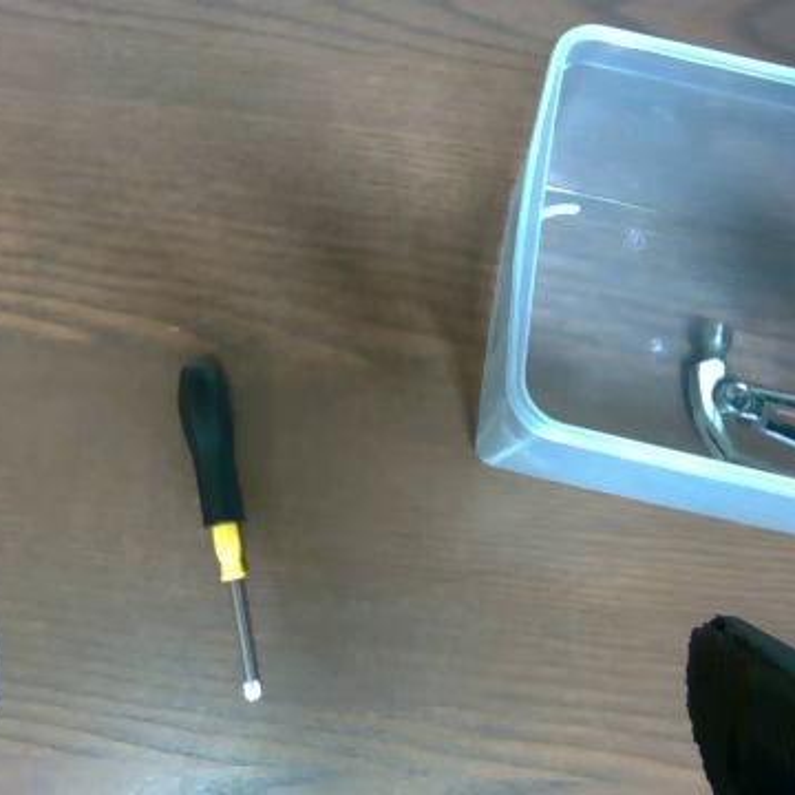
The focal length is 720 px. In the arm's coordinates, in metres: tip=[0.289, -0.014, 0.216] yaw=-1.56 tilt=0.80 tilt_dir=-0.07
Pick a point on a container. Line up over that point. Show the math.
Container: at (732, 175)
Where the gripper would land: (293, 654)
Offset right in the picture ≈ 0.215 m
Offset up in the picture ≈ 0.232 m
Picture right, in the arm's axes = (cos(yaw), sin(yaw)) = (cos(-1.56), sin(-1.56)) = (0.011, -1.000)
Picture up, in the arm's axes = (-sin(yaw), cos(yaw)) = (1.000, 0.011)
Move = offset right × picture right + offset up × picture up = 0.215 × (0.011, -1.000) + 0.232 × (1.000, 0.011) = (0.234, -0.212) m
Target = tip + move = (0.289, -0.014) + (0.234, -0.212) = (0.523, -0.226) m
Distance to move = √(0.234² + (-0.212)²) = 0.316 m
Lined up before the move (within 0.02 m)? 0.316 ≥ 0.02, so no
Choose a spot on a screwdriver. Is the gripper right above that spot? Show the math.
Screwdriver: at (208, 420)
Where the gripper would land: (293, 654)
Offset right in the picture ≈ -0.042 m
Offset up in the picture ≈ 0.099 m
Picture right, in the arm's axes = (cos(yaw), sin(yaw)) = (cos(-1.56), sin(-1.56)) = (0.011, -1.000)
Picture up, in the arm's axes = (-sin(yaw), cos(yaw)) = (1.000, 0.011)
Move = offset right × picture right + offset up × picture up = -0.042 × (0.011, -1.000) + 0.099 × (1.000, 0.011) = (0.099, 0.043) m
Target = tip + move = (0.289, -0.014) + (0.099, 0.043) = (0.388, 0.029) m
Distance to move = √(0.099² + 0.043²) = 0.108 m
Lined up (within 0.02 m)? 0.108 ≥ 0.02, so no
